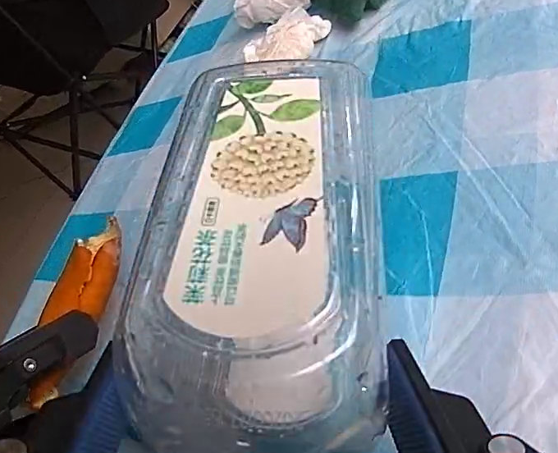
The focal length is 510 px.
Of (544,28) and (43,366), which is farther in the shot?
(544,28)

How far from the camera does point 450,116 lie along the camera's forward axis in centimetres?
21.4

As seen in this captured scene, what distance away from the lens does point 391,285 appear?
178 millimetres

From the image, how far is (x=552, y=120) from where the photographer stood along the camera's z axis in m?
0.180

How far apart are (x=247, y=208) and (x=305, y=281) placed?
22 millimetres

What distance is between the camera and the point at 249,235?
0.353 feet

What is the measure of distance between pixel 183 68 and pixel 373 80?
0.689 feet

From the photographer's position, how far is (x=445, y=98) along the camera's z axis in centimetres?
22.3

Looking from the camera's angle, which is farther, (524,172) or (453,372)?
(524,172)

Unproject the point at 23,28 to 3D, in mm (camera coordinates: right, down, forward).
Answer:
(-543, -427, 922)

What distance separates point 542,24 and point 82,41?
41.75 inches

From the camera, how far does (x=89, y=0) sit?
0.999 meters

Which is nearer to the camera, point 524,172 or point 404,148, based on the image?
point 524,172

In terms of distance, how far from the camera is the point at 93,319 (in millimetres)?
207

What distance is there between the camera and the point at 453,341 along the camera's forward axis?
0.151 m

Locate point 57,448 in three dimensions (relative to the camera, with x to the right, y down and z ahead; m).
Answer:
(-0.037, 0.037, 0.073)

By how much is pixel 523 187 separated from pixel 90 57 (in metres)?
1.108
